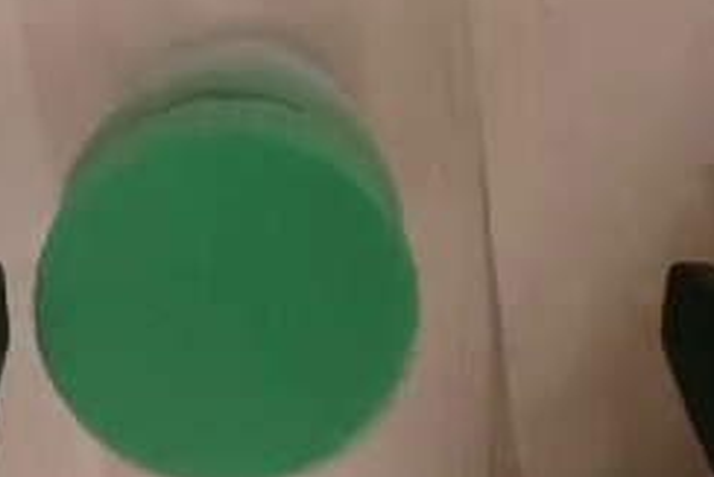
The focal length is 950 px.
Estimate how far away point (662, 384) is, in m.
0.207
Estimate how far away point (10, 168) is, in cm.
19.9
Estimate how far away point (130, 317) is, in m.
0.103
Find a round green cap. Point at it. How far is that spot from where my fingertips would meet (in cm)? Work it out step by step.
Where the fingertips would meet: pixel (349, 296), depth ≈ 10.9 cm
Round green cap: pixel (226, 285), depth ≈ 10.2 cm
Forward = object depth - fingertip depth = 10.2 - 10.9 = -0.7 cm
Right of the fingertips ≈ -1.4 cm
Down from the fingertips ≈ -0.2 cm
Distance = sqrt(forward^2 + right^2 + down^2) = sqrt((-0.7)^2 + (-1.4)^2 + (-0.2)^2) = 1.6 cm
